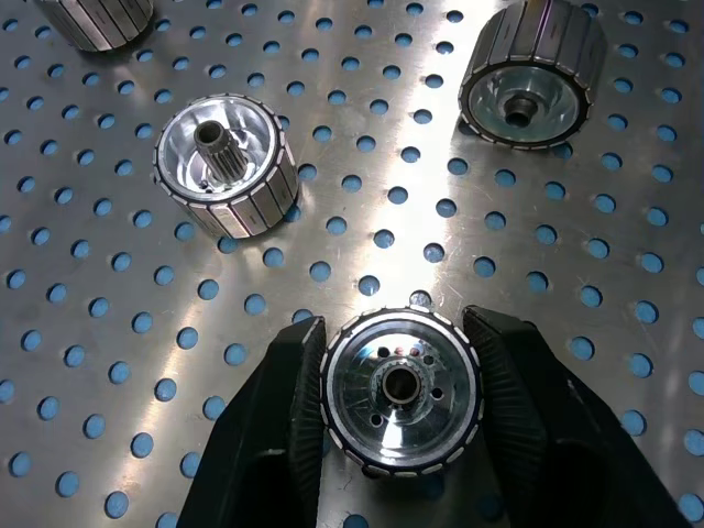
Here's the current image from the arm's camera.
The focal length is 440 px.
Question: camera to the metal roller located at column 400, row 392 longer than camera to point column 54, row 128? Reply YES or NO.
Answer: NO.

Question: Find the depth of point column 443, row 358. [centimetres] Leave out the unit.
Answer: 9.6

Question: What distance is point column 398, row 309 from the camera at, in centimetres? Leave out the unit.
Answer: 9.8

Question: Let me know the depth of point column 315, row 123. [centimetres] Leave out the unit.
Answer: 15.6

